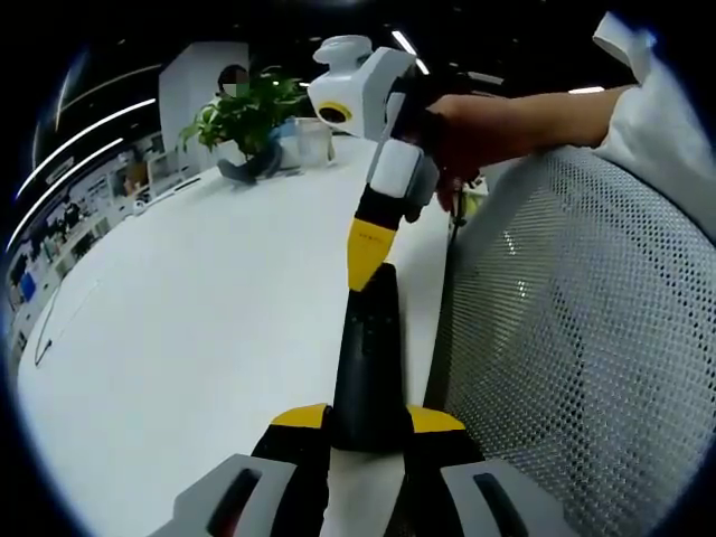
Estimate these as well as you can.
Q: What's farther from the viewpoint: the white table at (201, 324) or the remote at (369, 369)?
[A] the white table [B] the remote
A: [A]
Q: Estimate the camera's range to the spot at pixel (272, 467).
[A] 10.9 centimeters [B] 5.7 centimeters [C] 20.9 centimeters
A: [B]
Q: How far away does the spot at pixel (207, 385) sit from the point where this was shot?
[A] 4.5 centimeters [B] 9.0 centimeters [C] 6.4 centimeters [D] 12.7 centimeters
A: [D]
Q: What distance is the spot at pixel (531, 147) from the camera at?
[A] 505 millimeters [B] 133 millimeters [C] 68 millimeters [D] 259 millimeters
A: [B]
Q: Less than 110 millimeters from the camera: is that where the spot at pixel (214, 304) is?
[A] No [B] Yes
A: [A]
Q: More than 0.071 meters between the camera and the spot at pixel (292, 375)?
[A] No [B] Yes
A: [B]
